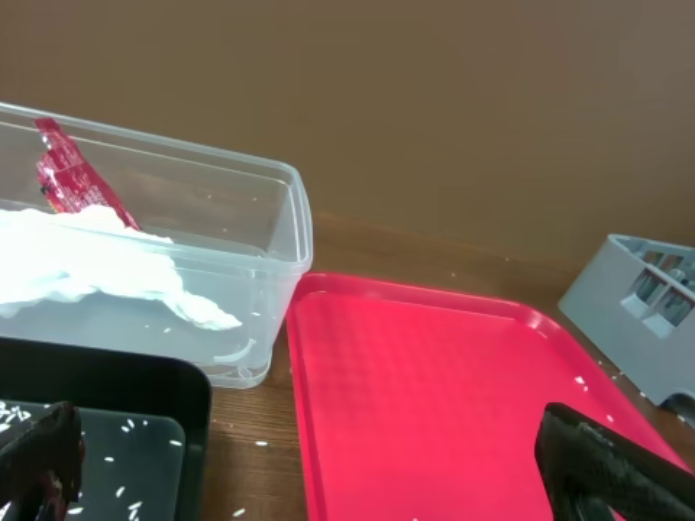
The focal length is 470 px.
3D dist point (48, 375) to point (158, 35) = 0.399 metres
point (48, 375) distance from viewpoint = 0.256 metres
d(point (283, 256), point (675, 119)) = 0.565 metres
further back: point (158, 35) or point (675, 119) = point (675, 119)
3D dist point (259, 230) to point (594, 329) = 0.380 metres
